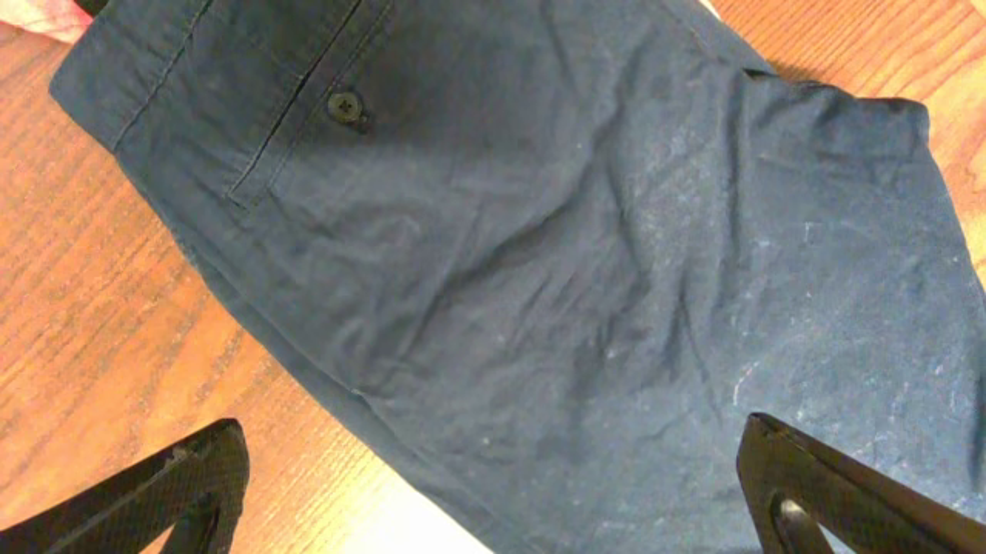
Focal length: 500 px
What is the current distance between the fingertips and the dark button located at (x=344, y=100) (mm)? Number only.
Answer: 196
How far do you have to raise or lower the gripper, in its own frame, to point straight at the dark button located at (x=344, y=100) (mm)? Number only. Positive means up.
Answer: 48
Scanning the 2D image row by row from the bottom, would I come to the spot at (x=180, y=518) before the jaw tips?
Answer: yes
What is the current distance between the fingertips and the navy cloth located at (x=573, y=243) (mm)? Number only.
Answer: 167
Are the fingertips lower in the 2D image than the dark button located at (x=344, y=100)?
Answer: yes
